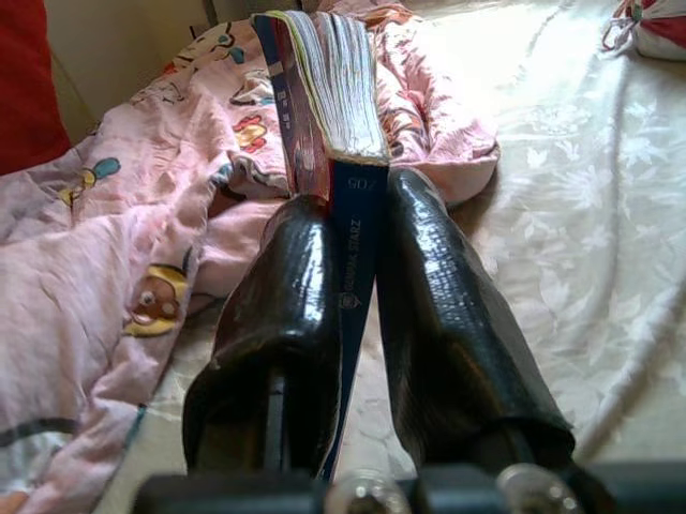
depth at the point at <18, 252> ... 15.7 in.
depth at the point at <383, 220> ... 3.2 in.
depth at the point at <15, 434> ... 12.0 in.
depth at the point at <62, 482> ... 11.9 in.
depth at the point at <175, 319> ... 15.1 in.
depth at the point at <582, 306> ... 14.4 in.
